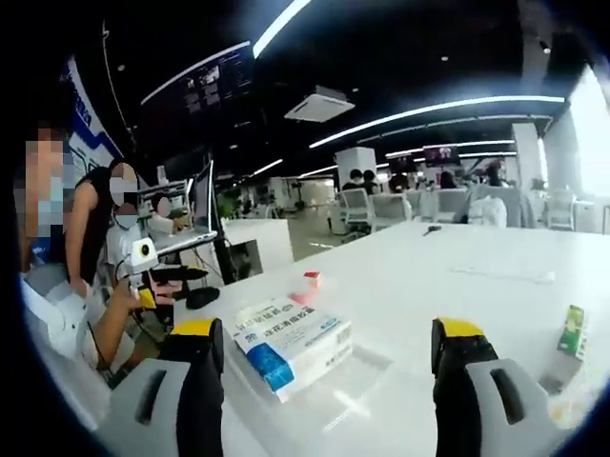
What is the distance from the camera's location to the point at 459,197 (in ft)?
6.713

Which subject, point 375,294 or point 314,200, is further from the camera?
point 314,200

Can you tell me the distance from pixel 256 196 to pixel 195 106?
4.746 m

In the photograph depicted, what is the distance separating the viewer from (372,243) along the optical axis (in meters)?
0.823

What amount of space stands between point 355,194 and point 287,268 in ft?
8.247

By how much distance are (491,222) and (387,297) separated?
1090 mm

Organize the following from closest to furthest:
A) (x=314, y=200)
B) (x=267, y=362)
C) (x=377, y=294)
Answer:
(x=267, y=362) < (x=377, y=294) < (x=314, y=200)

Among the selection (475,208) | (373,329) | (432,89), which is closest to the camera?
(373,329)

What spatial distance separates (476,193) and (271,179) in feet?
15.986

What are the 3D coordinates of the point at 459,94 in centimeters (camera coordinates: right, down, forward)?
(250.6, -260.1, 253.2)

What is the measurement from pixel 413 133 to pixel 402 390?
6.079 meters

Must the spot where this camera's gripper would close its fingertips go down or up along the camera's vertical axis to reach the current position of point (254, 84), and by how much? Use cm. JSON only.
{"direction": "up", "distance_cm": 56.6}

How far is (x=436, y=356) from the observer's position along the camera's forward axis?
7.6 cm

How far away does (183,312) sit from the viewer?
36.9 cm

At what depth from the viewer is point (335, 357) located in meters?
0.222

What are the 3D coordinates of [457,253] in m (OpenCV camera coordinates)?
(0.407, 0.067, 0.540)

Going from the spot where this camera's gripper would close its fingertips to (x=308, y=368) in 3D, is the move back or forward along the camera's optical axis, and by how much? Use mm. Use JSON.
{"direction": "forward", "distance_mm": 62}

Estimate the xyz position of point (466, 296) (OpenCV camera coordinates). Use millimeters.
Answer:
(275, 127, 316)

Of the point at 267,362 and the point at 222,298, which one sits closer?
the point at 267,362

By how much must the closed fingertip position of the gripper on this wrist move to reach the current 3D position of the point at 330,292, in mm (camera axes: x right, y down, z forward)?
(-4, 81, 315)

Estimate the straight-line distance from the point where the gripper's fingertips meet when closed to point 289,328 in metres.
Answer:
0.133

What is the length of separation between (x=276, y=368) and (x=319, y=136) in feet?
17.037

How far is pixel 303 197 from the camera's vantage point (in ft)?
17.736

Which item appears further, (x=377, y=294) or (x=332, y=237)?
(x=332, y=237)

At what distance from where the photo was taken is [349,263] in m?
0.618

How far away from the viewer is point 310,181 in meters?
5.469

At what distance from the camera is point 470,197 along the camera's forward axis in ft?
4.063
